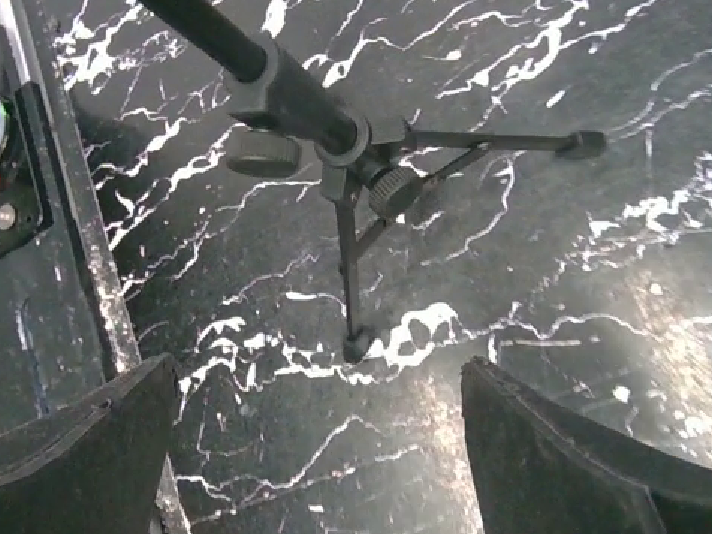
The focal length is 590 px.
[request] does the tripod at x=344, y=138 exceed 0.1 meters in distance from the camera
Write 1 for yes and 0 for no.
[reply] 1
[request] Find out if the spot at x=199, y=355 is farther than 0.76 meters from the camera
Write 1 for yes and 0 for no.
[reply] 0
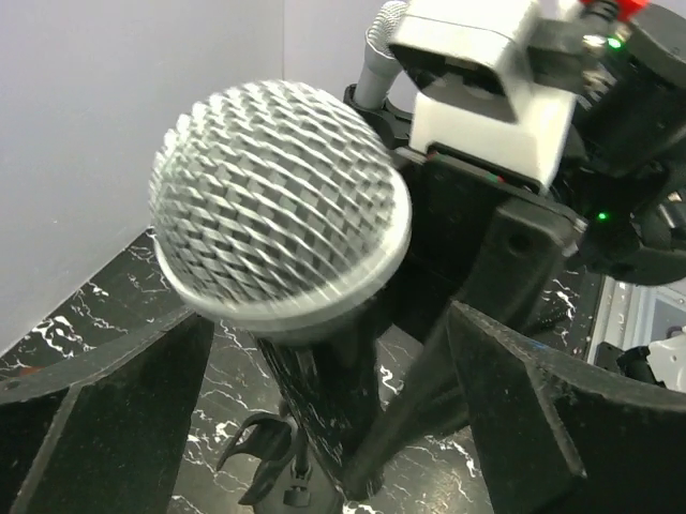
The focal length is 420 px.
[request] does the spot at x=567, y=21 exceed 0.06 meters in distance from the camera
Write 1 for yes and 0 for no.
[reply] 1
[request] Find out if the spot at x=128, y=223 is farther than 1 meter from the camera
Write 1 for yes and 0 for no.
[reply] 0
